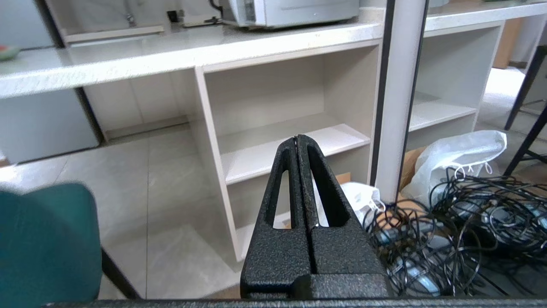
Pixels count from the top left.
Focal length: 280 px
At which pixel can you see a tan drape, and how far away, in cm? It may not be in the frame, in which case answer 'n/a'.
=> n/a
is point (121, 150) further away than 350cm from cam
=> nope
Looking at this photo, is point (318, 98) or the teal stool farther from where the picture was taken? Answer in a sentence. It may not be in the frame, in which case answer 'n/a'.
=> From the camera's viewpoint, the farther of point (318, 98) and the teal stool is point (318, 98).
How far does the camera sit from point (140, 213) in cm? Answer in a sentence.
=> Along the camera's viewing axis, point (140, 213) is 148.0cm out.
